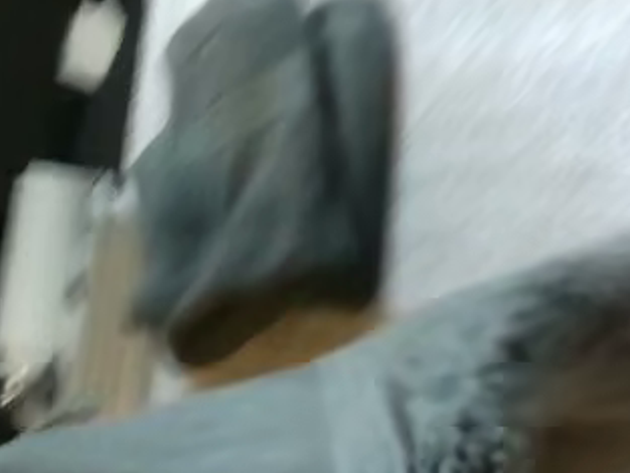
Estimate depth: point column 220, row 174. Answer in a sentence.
I'd estimate 597 mm.

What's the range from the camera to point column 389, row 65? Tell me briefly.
609 mm from the camera.

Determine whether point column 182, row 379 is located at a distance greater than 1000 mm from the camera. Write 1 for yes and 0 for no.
0

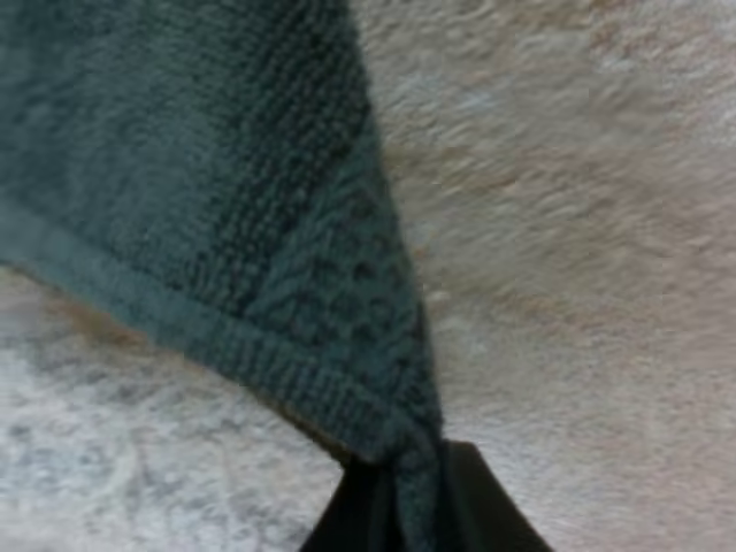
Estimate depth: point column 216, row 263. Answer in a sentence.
I'd estimate 125 mm.

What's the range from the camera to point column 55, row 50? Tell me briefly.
121 mm from the camera.

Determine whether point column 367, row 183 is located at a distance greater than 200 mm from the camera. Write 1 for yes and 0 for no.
0

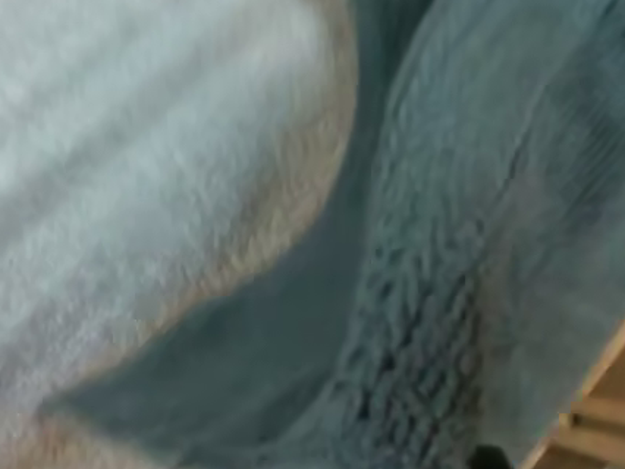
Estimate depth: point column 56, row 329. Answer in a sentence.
I'd estimate 378 mm.

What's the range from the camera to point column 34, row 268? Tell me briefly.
378 mm from the camera.

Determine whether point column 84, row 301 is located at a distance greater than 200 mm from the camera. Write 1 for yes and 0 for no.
1

